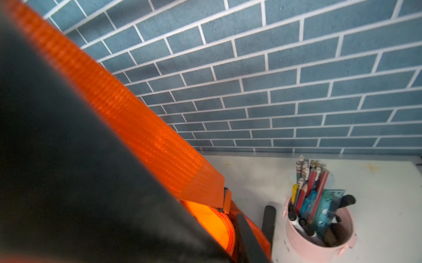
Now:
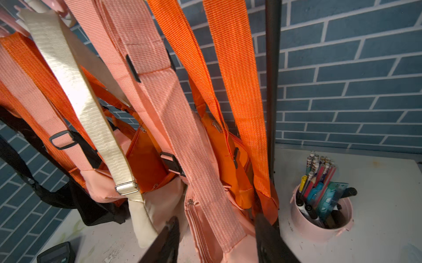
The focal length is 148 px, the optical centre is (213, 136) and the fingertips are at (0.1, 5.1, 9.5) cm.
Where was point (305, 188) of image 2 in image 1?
[297, 199]
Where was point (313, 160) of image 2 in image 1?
[302, 165]
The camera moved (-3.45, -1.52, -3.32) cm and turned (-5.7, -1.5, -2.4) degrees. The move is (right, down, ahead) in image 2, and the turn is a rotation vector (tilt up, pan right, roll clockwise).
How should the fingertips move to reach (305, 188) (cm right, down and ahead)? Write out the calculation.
Match in image 1: (297, 199)
Lens distortion: small
With the camera's turn undone = (297, 199) rotated by (5.7, 1.5, 2.4) degrees = (297, 186)
Shift in x = 297 - 305 = -8 px, too small to triangulate
Depth by eye: about 29.0 cm
Right of the camera: about 18.1 cm
Down from the camera: about 9.6 cm
Offset = (right, down, depth) - fingertips = (18.1, 9.6, 29.0) - (0.1, 5.1, 9.5) = (18.0, 4.5, 19.5) cm
Would the fingertips close on that exact spot? no
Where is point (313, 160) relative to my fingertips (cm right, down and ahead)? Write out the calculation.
Match in image 1: (302, 165)
Lens distortion: small
With the camera's turn undone = (302, 165) rotated by (5.7, 1.5, 2.4) degrees = (305, 154)
Shift in x = 305 - 313 = -8 px, too small to triangulate
Depth by eye: about 27.8 cm
Right of the camera: about 18.7 cm
Down from the camera: about 4.2 cm
Offset = (right, down, depth) - fingertips = (18.7, 4.2, 27.8) - (0.1, 5.1, 9.5) = (18.6, -0.9, 18.3) cm
Would the fingertips close on that exact spot? no
